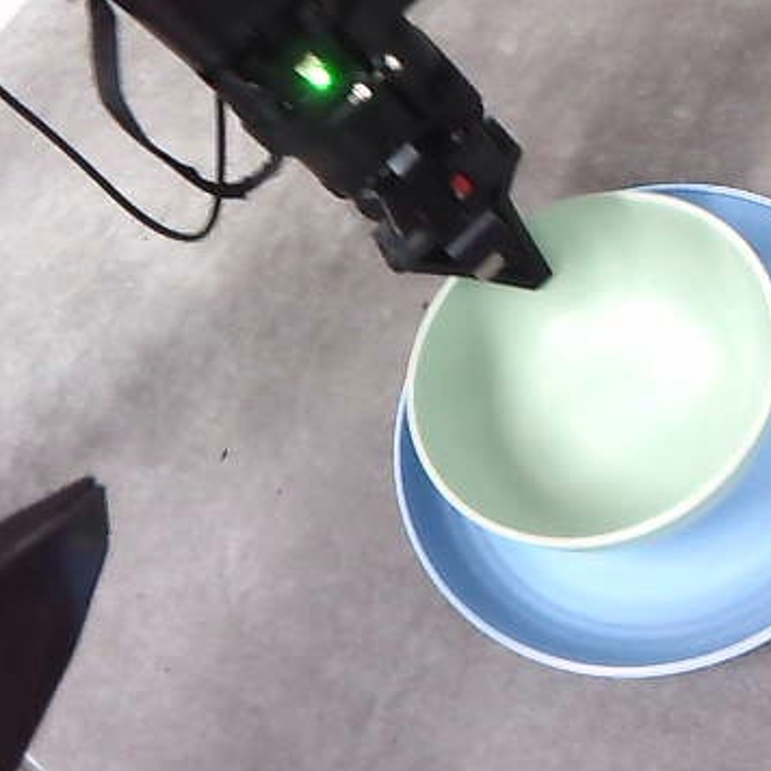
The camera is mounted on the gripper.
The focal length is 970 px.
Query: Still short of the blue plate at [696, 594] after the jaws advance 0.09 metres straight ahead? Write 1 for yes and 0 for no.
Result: 1
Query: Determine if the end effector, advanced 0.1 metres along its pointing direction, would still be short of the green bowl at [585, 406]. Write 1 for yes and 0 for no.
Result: 1
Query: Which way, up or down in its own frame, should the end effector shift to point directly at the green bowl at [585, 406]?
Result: down
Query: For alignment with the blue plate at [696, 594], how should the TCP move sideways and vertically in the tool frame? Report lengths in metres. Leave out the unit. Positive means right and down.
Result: +0.079, +0.155
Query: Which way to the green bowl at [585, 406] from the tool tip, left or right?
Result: right
